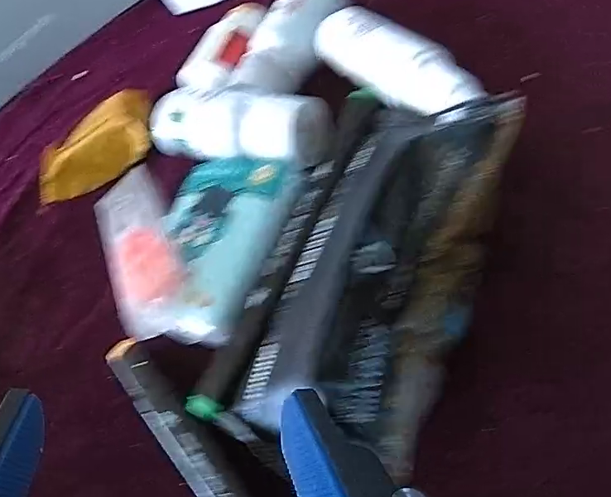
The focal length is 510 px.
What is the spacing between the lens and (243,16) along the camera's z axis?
0.250 m

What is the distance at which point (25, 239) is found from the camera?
28.4 cm

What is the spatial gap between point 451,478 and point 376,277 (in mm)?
61

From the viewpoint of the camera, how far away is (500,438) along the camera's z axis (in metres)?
0.131

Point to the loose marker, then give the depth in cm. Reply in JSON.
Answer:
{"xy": [227, 488], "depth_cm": 14.1}

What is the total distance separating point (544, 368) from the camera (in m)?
0.136

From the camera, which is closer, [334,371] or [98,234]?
[334,371]

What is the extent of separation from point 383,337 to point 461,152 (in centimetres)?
5.8

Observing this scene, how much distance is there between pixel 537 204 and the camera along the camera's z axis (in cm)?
16.3

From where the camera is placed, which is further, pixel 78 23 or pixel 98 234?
pixel 78 23

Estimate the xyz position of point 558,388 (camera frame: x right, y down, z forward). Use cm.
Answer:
(7.6, 3.8, 13.2)

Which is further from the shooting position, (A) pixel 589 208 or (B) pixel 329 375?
(A) pixel 589 208

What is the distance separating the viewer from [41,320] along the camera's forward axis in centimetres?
23.8

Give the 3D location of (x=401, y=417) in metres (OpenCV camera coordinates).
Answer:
(0.027, 0.043, 0.128)

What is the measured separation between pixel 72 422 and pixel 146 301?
0.067 metres

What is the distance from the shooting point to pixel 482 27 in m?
0.214

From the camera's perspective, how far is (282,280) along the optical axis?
17.2cm

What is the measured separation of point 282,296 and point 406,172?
56 millimetres
